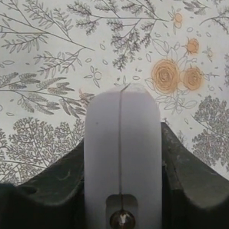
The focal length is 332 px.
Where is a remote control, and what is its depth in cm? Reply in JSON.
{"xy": [122, 122], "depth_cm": 6.8}
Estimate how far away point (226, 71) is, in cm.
42.8
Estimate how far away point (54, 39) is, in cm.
30.5
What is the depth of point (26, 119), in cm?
28.9
